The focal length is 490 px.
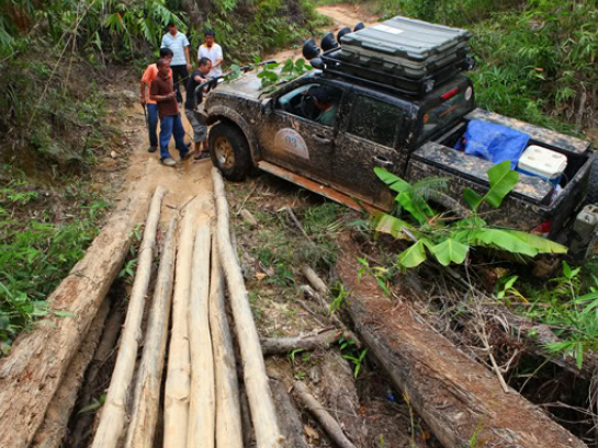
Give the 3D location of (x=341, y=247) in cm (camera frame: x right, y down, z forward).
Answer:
(47, 25, 538)

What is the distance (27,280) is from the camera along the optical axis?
4479 mm

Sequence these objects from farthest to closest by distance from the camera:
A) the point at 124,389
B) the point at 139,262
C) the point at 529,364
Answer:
the point at 139,262 > the point at 529,364 > the point at 124,389

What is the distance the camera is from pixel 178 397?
3.50m

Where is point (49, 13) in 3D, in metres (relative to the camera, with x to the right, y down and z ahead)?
(-2.96, -2.51, 5.78)

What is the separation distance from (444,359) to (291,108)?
372 cm

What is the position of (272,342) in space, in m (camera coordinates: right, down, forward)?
(-0.24, 1.06, 4.40)

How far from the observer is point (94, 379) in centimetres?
406

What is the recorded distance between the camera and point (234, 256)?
5.02 m

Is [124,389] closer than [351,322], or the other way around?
[124,389]

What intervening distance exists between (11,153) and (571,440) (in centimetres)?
678

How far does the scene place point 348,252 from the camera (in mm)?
5299

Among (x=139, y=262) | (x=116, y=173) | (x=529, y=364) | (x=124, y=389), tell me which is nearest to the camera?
(x=124, y=389)

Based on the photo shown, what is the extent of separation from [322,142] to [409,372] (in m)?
3.00

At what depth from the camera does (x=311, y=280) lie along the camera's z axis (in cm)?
521

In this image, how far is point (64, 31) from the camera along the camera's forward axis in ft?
19.4

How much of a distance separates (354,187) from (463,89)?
1749 mm

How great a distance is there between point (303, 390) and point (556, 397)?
2042mm

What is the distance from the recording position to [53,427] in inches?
133

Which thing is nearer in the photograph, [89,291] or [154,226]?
[89,291]

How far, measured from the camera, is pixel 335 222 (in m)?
5.79

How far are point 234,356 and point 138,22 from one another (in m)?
3.80
